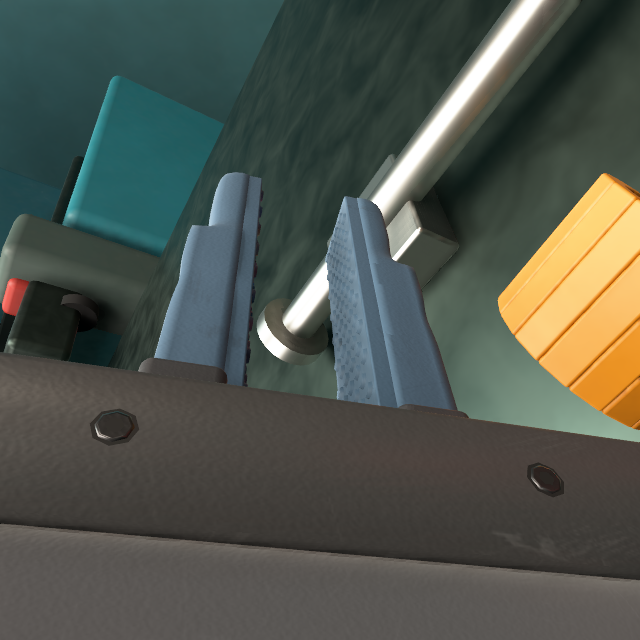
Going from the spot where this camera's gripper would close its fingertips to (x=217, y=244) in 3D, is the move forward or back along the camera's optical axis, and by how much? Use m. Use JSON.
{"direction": "back", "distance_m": 0.038}

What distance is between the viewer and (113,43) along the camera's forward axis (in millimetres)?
3249

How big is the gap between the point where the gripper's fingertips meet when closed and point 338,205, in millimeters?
325

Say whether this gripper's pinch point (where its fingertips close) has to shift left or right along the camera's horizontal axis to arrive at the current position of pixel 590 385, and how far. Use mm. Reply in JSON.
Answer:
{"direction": "right", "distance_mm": 82}

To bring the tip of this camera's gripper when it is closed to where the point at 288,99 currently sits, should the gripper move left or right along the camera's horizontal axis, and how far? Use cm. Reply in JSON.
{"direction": "left", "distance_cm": 3.2}

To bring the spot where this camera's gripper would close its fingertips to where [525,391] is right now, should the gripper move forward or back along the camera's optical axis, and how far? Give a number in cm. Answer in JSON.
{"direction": "forward", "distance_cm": 9.1}

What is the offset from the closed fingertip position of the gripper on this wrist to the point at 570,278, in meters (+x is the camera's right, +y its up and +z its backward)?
(0.077, -0.015, -0.007)

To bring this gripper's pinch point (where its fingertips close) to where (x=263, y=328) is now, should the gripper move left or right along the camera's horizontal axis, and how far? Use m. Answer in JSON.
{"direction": "left", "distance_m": 0.032}

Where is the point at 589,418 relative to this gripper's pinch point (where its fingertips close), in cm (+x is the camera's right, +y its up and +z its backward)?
(10.9, -6.4, -6.1)

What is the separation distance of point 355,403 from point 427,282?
0.860ft

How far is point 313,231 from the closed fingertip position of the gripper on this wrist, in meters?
0.351

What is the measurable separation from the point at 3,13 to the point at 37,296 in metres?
2.663

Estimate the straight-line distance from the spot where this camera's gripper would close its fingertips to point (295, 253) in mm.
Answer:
372

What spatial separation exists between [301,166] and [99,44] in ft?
10.788

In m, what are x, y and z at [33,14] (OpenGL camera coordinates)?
(-1.590, 1.695, -3.096)

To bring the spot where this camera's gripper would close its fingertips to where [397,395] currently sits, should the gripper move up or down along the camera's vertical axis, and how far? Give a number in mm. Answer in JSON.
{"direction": "down", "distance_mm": 39}

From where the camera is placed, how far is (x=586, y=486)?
0.225 feet

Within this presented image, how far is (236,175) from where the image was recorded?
0.452ft

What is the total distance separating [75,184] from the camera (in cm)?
160.2

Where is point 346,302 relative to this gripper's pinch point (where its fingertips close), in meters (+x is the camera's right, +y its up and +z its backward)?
(0.012, -0.023, 0.027)
